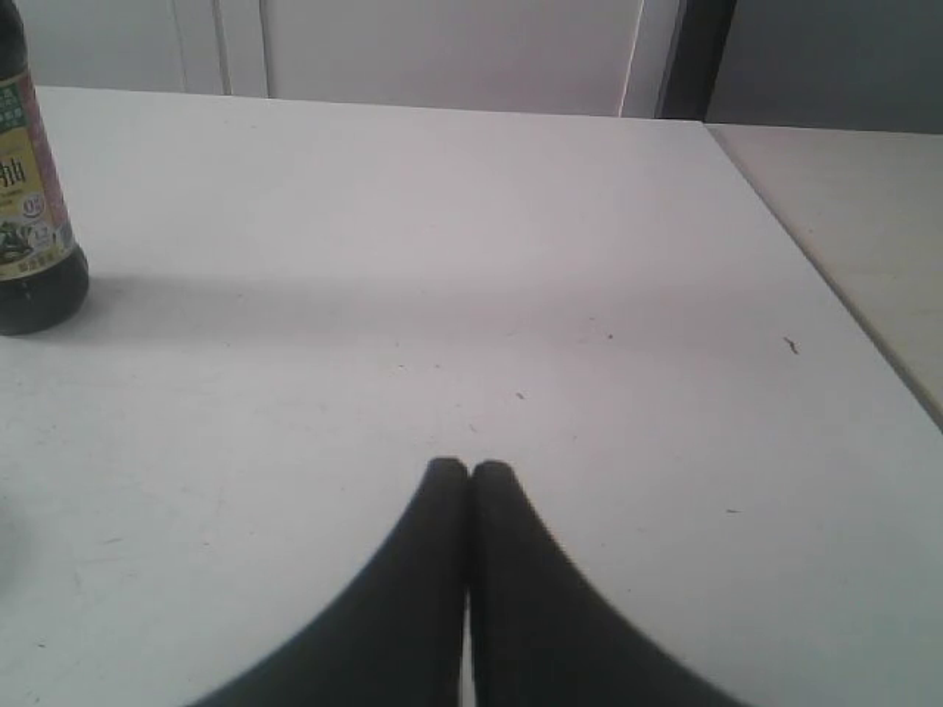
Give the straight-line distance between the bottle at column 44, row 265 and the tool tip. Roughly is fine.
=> 0.34 m
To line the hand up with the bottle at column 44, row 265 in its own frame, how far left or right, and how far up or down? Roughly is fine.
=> 0.21 m to the left, 0.03 m down
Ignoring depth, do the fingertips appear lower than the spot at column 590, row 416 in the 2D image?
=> yes
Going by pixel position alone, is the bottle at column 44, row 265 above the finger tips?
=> yes
